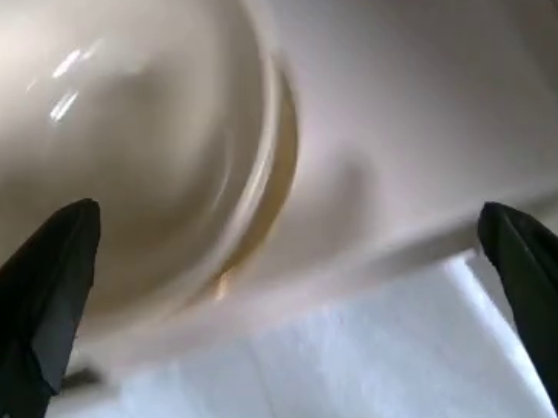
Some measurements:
**Pixel (139, 398) and pixel (537, 125): which is further from the camera?**
Pixel (139, 398)

**Who is nearer to the camera, pixel (369, 146) or pixel (245, 384)?**
Pixel (369, 146)

**Given pixel (405, 222) and pixel (512, 409), return the one closer to the camera.**
Pixel (405, 222)

**How far away from the viewer does pixel (420, 372) sit?**
22.5 in

